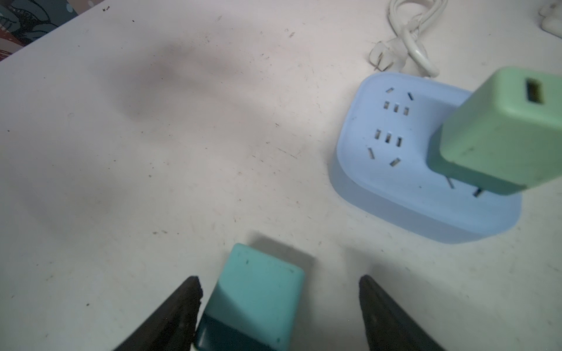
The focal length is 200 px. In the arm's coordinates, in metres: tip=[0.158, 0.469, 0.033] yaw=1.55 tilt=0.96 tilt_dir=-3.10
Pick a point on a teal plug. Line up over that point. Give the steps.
Teal plug: at (255, 297)
Going straight down, the gripper lands at: (277, 284)
Error right in the picture ≈ -0.009 m
Error up in the picture ≈ -0.004 m
Picture right, in the arm's axes = (cos(yaw), sin(yaw)) = (cos(1.55), sin(1.55)) = (0.021, 1.000)
Picture up, in the arm's axes = (-sin(yaw), cos(yaw)) = (-1.000, 0.021)
Move = error right × picture right + error up × picture up = -0.009 × (0.021, 1.000) + (-0.004) × (-1.000, 0.021) = (0.004, -0.009) m
New position = tip + move = (0.158, 0.469) + (0.004, -0.009) = (0.162, 0.460) m
Length of the move = √(0.004² + (-0.009)²) = 0.010 m
Lined up before moving (within 0.02 m)? 0.010 < 0.02, so yes
